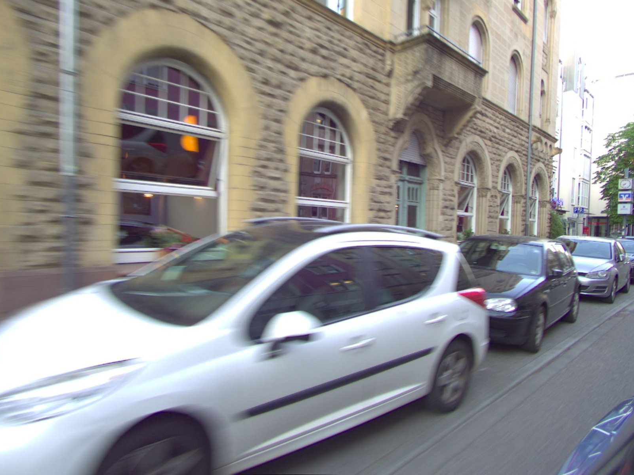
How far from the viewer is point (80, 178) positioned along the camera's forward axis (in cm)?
465

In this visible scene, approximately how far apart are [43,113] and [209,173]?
280 centimetres

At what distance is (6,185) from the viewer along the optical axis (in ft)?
13.6

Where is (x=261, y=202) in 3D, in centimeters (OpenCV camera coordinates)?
(-95, -58, 663)

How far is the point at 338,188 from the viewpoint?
29.7ft

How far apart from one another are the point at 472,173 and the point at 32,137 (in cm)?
1232

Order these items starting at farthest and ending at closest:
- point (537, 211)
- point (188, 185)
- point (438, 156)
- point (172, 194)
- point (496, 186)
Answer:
point (537, 211)
point (496, 186)
point (438, 156)
point (188, 185)
point (172, 194)

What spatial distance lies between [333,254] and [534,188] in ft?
54.4

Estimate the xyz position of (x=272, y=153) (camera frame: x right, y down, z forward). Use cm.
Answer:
(-77, -140, 674)

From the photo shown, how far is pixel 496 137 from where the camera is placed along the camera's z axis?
1366cm

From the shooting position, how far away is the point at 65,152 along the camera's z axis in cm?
451

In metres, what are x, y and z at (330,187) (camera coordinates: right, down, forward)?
(0.29, -1.09, 8.87)

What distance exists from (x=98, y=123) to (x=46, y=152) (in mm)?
716

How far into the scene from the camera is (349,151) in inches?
345

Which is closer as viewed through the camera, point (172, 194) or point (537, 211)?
point (172, 194)

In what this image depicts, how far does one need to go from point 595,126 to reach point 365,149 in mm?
44191

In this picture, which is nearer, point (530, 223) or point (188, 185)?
point (188, 185)

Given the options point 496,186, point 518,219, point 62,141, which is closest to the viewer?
point 62,141

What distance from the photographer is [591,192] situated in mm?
42651

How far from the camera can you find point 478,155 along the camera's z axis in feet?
43.1

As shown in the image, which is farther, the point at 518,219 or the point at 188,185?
the point at 518,219

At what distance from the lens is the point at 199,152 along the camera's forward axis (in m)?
6.58

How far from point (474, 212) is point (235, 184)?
9723mm
